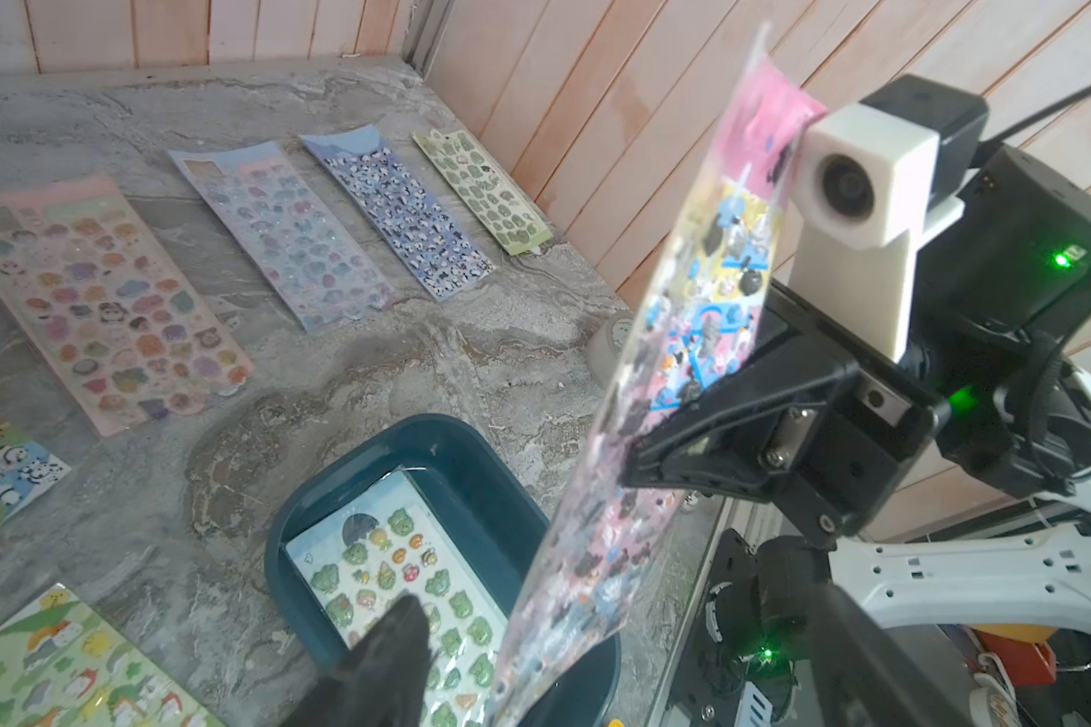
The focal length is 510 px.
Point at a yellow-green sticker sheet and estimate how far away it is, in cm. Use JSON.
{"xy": [455, 154], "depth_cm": 66.4}
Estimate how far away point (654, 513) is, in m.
0.190
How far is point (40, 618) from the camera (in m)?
0.268
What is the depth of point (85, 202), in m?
0.380
